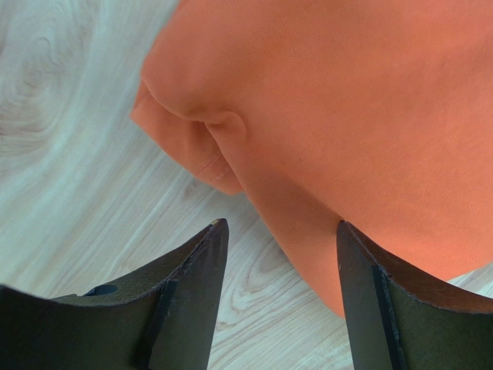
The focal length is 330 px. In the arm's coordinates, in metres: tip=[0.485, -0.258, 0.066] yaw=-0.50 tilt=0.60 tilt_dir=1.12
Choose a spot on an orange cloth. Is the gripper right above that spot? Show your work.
Orange cloth: pixel (401, 116)
Spot straight below the gripper: (283, 222)
Offset right in the image ~ 0.050 m
Offset up in the image ~ 0.052 m
Image right, in the arm's axes = (cos(yaw), sin(yaw)) = (cos(-0.50), sin(-0.50)) = (0.878, -0.479)
Image up, in the arm's axes = (-sin(yaw), cos(yaw)) = (0.479, 0.878)
Move = offset right * image right + offset up * image up = 0.050 * (0.878, -0.479) + 0.052 * (0.479, 0.878) = (0.069, 0.022) m
Goal = tip + move = (0.485, -0.258) + (0.069, 0.022) = (0.554, -0.236) m
Length of the move = sqrt(0.069**2 + 0.022**2) = 0.072 m
Lined up (within 0.02 m)? 0.072 >= 0.02, so no
